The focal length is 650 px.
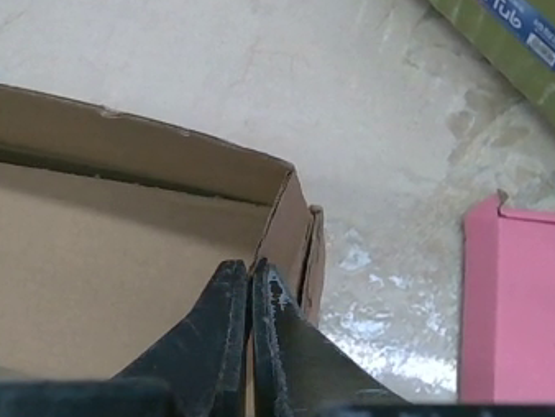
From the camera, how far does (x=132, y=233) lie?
208 mm

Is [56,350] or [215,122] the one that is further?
[215,122]

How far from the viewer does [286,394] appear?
0.247ft

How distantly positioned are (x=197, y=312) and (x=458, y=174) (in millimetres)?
302

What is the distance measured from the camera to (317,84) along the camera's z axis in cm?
40.7

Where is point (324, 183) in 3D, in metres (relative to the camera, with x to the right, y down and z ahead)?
(0.027, -0.015, 0.386)

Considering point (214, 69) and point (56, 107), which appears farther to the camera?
point (214, 69)

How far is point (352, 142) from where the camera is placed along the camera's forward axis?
0.39m

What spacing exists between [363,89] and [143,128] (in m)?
0.24

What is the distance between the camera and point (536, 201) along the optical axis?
0.38 meters

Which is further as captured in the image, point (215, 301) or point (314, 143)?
point (314, 143)

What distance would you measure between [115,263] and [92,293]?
0.01 metres

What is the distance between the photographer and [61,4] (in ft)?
1.44

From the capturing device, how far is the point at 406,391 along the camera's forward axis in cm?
34.6

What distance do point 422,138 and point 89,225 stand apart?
24.1cm

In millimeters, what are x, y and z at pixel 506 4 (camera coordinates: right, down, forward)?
(115, -102, 325)

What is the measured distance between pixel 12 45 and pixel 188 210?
0.29 meters

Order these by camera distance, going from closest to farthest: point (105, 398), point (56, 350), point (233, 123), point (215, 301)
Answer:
1. point (105, 398)
2. point (215, 301)
3. point (56, 350)
4. point (233, 123)

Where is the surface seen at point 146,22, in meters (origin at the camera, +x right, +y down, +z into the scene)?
(-0.088, -0.125, 0.429)

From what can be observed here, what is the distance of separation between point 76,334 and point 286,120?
0.771 ft

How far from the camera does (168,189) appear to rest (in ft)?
0.71

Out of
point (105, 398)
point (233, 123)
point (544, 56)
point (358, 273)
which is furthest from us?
point (233, 123)

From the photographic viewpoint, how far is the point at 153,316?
0.20m
